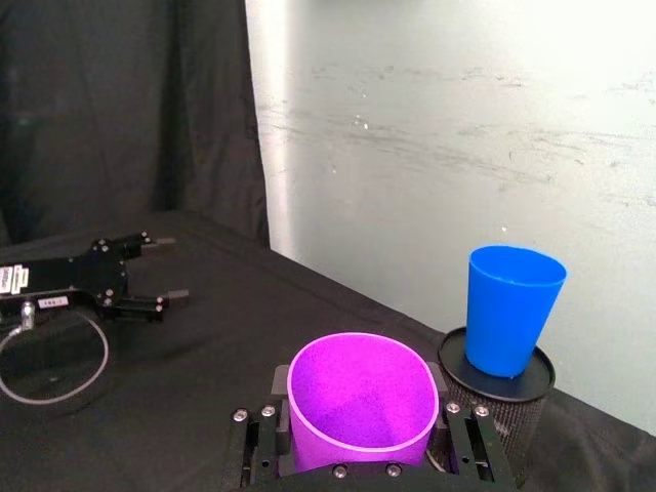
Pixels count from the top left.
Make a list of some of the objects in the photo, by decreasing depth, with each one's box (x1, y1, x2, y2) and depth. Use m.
- black mesh cup: [439, 328, 555, 487]; 0.269 m
- blue cup: [465, 246, 567, 378]; 0.257 m

